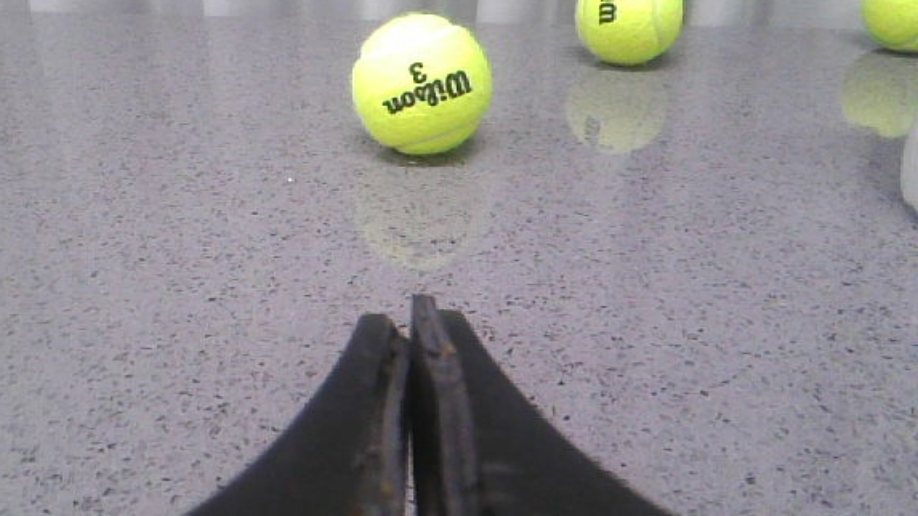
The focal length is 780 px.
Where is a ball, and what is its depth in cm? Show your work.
Position in the image: (422, 72)
Edge pixels: (390, 146), (451, 23)
Span in the image = sqrt((451 - 390)^2 + (146 - 23)^2) = 137 px
Physical span ≈ 6.5 cm
Depth = focal length * physical span / span in the image = 780 * 6.5 / 137 = 37.0 cm
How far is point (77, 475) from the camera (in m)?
0.203
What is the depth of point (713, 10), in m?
0.649
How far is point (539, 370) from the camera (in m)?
0.240
